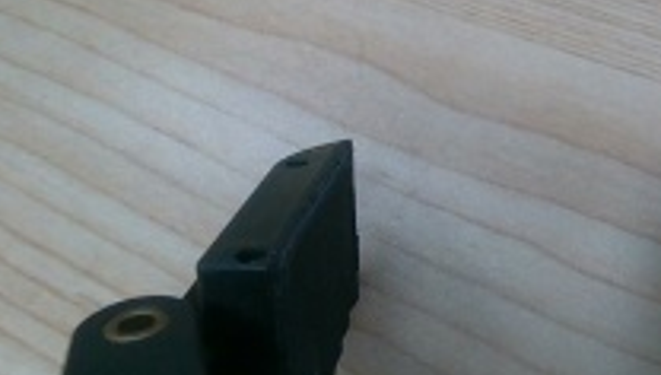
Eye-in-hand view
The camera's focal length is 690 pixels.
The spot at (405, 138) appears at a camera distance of 12.4 cm.
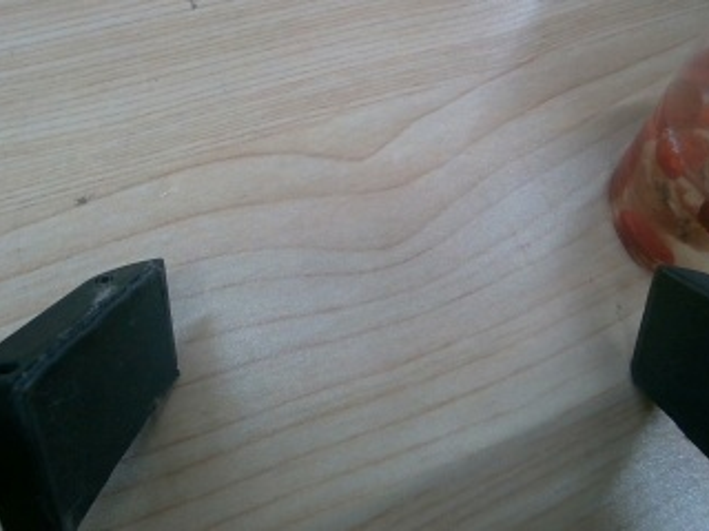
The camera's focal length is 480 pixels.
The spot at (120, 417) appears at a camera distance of 7.1 cm.
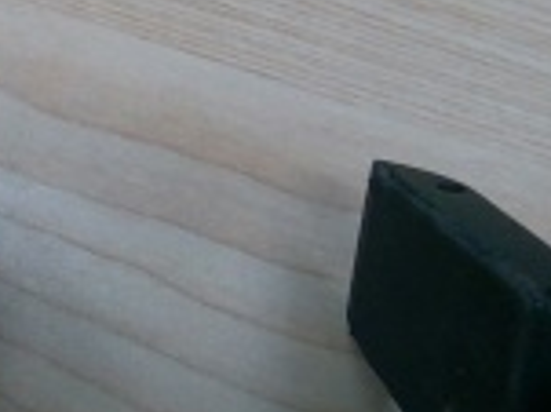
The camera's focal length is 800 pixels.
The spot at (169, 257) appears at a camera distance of 11.6 cm.
